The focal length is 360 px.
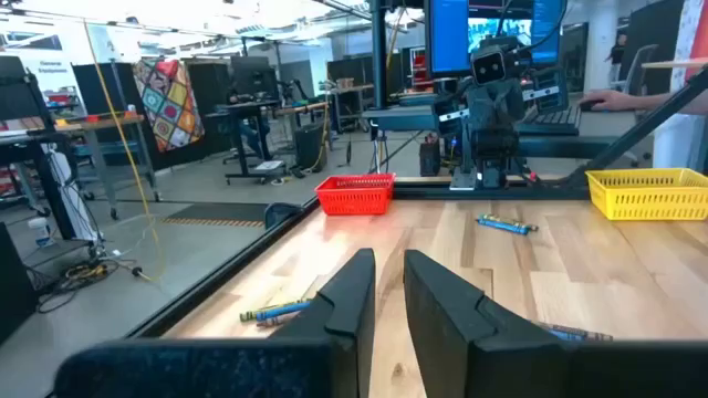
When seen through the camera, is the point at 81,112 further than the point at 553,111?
Yes

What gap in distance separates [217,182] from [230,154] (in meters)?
1.431

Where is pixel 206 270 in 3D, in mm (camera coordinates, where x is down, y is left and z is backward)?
(458, 1017, -2407)

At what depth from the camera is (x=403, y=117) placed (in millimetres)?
1171

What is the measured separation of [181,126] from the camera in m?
5.501

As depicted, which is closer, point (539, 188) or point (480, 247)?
point (480, 247)

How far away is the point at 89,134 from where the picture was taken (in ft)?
12.221

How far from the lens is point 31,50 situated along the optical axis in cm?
448.3

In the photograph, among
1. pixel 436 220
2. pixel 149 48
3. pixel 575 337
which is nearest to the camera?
pixel 575 337

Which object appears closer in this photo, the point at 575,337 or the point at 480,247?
the point at 575,337

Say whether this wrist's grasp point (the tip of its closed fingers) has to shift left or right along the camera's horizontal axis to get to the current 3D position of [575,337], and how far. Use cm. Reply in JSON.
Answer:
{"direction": "right", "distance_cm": 19.4}

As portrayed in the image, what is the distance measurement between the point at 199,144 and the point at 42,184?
307.0 centimetres

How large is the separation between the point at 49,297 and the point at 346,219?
2.610 m

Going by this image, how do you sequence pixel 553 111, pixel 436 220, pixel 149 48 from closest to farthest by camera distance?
pixel 553 111, pixel 436 220, pixel 149 48

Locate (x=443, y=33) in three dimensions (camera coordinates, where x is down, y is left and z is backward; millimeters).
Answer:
(-469, -239, -991)

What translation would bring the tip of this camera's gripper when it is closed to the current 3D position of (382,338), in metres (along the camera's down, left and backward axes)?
(0.122, -0.016, -0.260)

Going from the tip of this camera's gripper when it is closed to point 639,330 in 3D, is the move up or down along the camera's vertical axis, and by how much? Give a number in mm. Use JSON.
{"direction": "down", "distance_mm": 103}

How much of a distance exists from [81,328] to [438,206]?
217.1cm

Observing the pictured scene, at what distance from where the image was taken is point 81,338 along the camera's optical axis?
1844 mm

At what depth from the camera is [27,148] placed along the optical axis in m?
2.508

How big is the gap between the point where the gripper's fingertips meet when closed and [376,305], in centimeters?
33.2

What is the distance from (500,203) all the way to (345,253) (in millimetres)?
328

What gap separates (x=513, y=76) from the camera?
1.774ft

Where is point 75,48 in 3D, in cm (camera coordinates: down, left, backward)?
(-207.7, 378.5, -476.7)

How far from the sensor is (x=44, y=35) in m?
4.597

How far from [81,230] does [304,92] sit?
11.417 ft

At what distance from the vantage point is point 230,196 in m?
3.941
